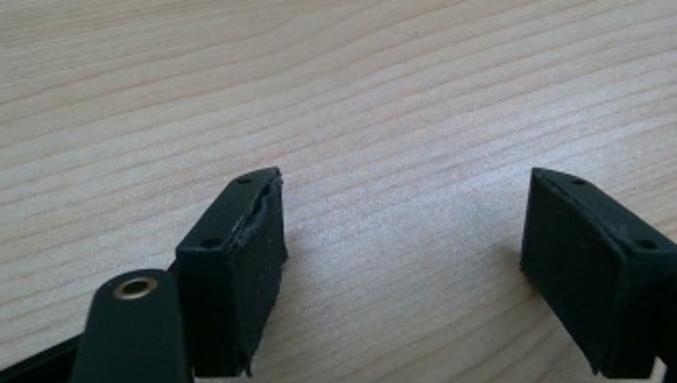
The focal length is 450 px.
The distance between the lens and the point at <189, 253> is 2.7 inches.
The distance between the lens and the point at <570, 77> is 5.2 inches.
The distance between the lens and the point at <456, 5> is 5.9 inches.
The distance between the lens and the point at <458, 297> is 4.1 inches.
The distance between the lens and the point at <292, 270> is 4.3 inches.
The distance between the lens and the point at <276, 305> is 4.2 inches.
